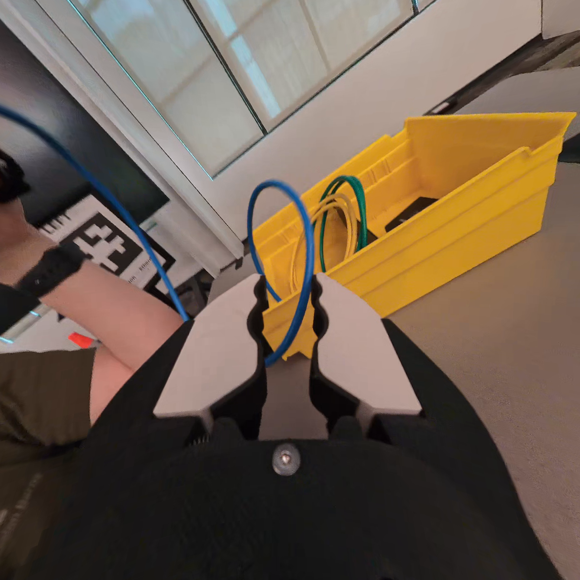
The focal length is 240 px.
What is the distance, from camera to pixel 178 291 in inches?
90.95

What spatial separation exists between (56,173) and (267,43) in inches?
80.14

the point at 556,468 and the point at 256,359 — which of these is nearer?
the point at 256,359

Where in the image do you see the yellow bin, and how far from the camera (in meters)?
[439,238], 0.211 meters

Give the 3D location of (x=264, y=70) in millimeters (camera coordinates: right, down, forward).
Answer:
(-224, -1929, 2139)

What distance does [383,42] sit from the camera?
2104mm

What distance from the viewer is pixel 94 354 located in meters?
0.317

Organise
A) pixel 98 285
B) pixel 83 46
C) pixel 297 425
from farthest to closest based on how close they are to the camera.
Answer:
1. pixel 83 46
2. pixel 98 285
3. pixel 297 425

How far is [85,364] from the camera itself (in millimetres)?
307

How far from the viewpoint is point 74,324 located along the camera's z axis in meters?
2.390

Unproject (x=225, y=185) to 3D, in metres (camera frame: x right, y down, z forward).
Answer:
(-0.681, -1.097, 2.558)

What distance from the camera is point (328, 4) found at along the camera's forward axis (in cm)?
195.9

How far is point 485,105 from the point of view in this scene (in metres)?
0.439

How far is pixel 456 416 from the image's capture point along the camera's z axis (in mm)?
62

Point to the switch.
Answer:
[411,213]

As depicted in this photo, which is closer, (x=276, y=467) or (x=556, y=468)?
(x=276, y=467)

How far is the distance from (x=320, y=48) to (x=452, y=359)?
2.862m

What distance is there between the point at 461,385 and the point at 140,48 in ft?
9.937

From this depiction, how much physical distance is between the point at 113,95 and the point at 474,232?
289.1 centimetres
